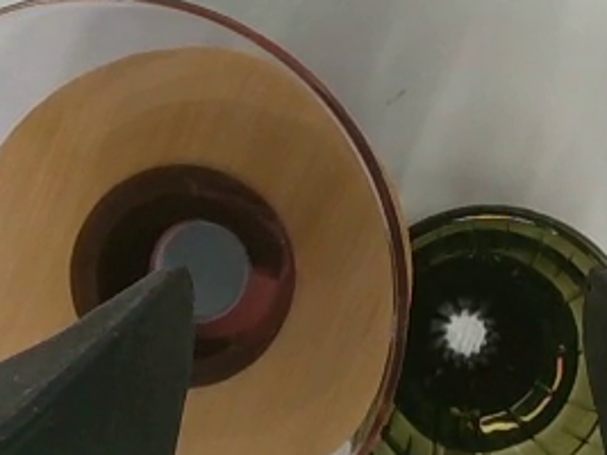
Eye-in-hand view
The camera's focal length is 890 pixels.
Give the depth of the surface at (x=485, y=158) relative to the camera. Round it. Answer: 37 cm
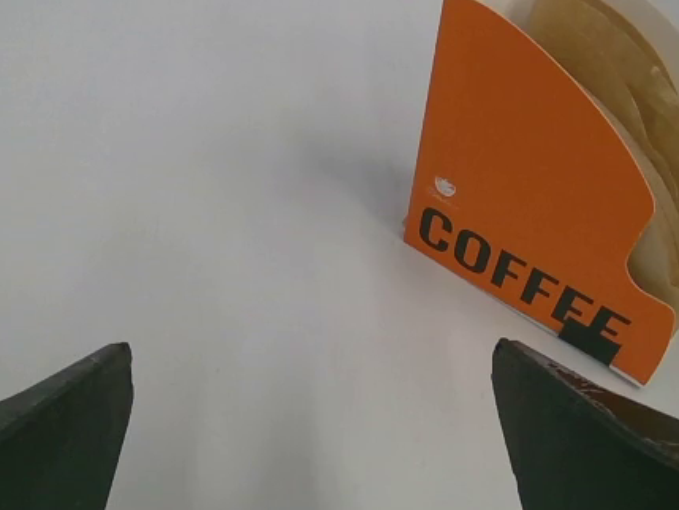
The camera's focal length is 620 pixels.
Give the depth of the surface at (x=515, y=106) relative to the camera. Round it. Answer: 22 cm
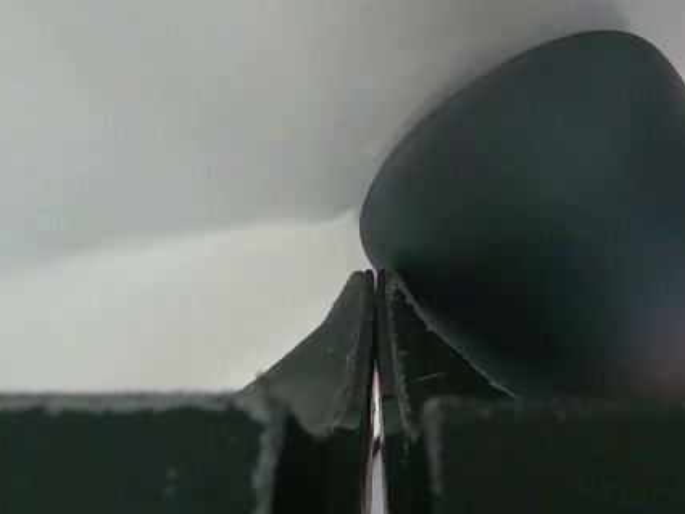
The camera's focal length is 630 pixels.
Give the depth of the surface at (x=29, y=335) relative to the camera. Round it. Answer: 13 cm
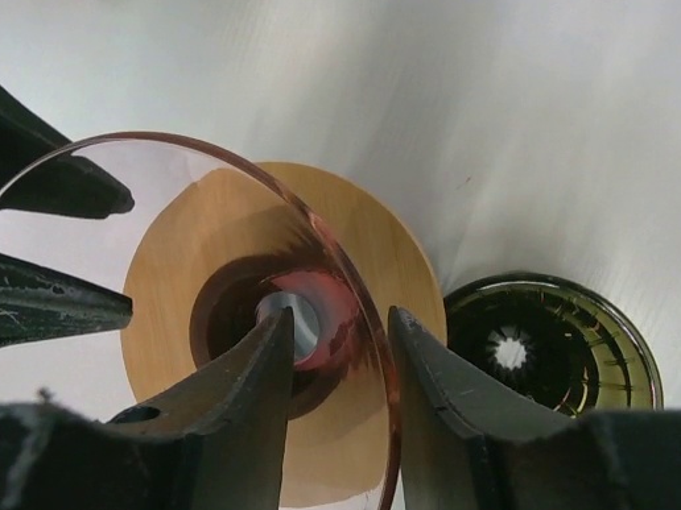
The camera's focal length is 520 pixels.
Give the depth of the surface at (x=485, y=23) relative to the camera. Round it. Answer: 29 cm
